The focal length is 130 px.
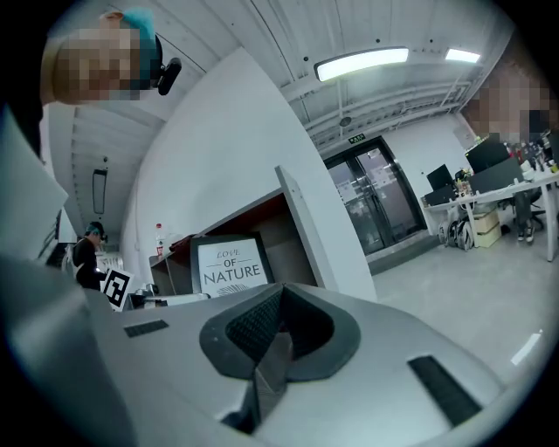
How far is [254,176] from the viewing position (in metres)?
0.431

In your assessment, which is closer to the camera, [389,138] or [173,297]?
[173,297]

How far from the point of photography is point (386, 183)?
2525 mm

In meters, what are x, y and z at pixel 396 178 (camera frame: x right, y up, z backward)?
(2.626, 0.960, -2.410)

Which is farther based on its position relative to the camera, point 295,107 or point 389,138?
point 389,138

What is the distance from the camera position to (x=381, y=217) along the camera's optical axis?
8.495 feet

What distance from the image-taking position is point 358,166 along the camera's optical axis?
2807 millimetres

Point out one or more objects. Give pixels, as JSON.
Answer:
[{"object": "ceiling strip lights", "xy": [363, 62]}]

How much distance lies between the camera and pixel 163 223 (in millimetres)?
711

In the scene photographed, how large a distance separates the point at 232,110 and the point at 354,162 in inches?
125.81

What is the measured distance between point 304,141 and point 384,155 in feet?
11.309

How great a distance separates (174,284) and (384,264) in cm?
328.0

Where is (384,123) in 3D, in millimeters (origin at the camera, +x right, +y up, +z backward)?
(2180, 2059, -1996)

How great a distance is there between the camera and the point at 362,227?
9.158 ft

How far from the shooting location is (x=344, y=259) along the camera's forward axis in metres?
0.310

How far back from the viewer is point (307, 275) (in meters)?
0.341

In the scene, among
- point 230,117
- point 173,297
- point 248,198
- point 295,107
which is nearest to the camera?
point 173,297

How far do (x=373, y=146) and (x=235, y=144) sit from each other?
357.9 cm
